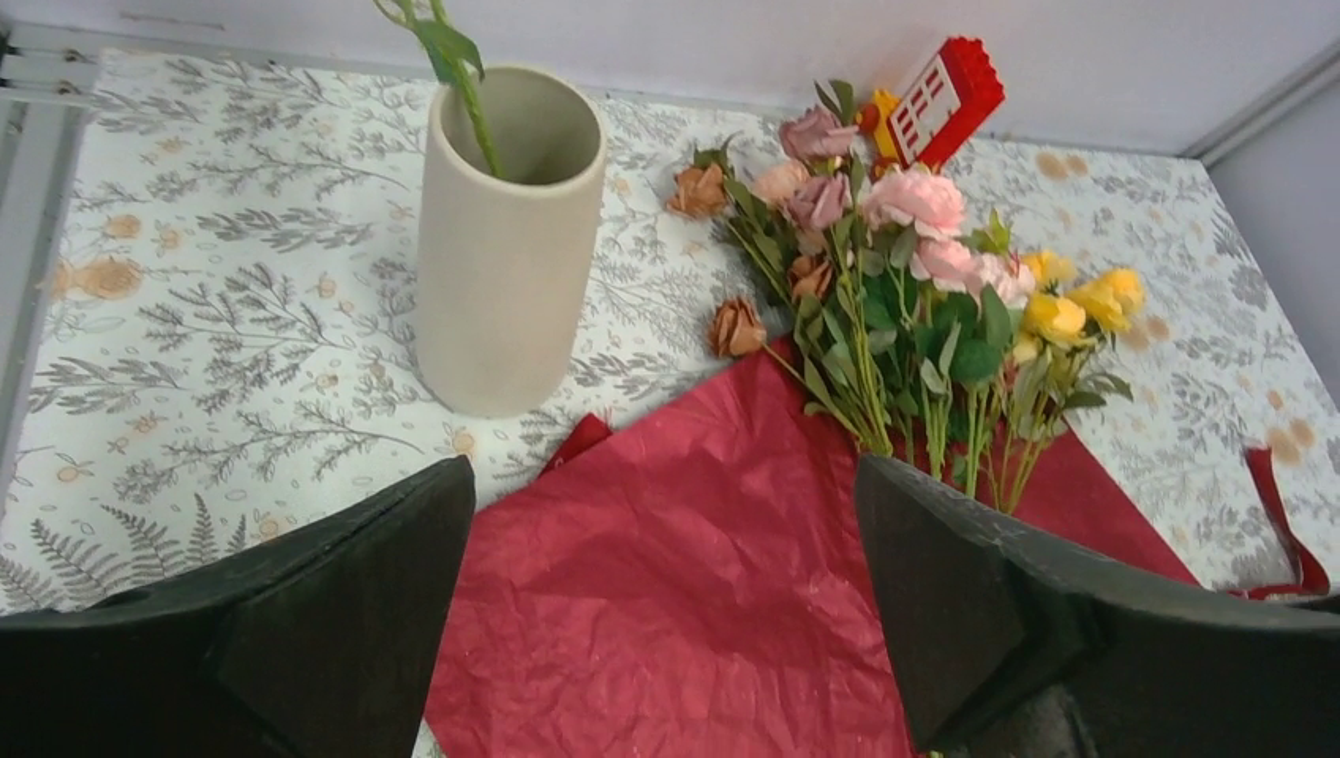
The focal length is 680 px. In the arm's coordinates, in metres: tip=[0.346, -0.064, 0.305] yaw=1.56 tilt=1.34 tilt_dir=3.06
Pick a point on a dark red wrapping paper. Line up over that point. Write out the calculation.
Dark red wrapping paper: at (662, 624)
Going straight down, the gripper lands at: (534, 625)
Offset right in the picture ≈ 0.078 m
Offset up in the picture ≈ 0.005 m
Picture right, in the arm's axes = (cos(yaw), sin(yaw)) = (cos(1.56), sin(1.56)) = (0.011, 1.000)
Picture up, in the arm's axes = (-sin(yaw), cos(yaw)) = (-1.000, 0.011)
Move = offset right × picture right + offset up × picture up = 0.078 × (0.011, 1.000) + 0.005 × (-1.000, 0.011) = (-0.004, 0.078) m
Goal = tip + move = (0.346, -0.064) + (-0.004, 0.078) = (0.342, 0.014) m
Length of the move = √((-0.004)² + 0.078²) = 0.078 m
Lined up before the move (within 0.02 m)? 0.078 ≥ 0.02, so no
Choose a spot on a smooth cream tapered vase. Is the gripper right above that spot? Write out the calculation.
Smooth cream tapered vase: at (504, 228)
Going straight down, the gripper lands at: (534, 625)
Offset right in the picture ≈ -0.042 m
Offset up in the picture ≈ 0.132 m
Picture right, in the arm's axes = (cos(yaw), sin(yaw)) = (cos(1.56), sin(1.56)) = (0.011, 1.000)
Picture up, in the arm's axes = (-sin(yaw), cos(yaw)) = (-1.000, 0.011)
Move = offset right × picture right + offset up × picture up = -0.042 × (0.011, 1.000) + 0.132 × (-1.000, 0.011) = (-0.132, -0.041) m
Goal = tip + move = (0.346, -0.064) + (-0.132, -0.041) = (0.214, -0.105) m
Length of the move = √((-0.132)² + (-0.041)²) = 0.138 m
Lined up (within 0.02 m)? 0.138 ≥ 0.02, so no
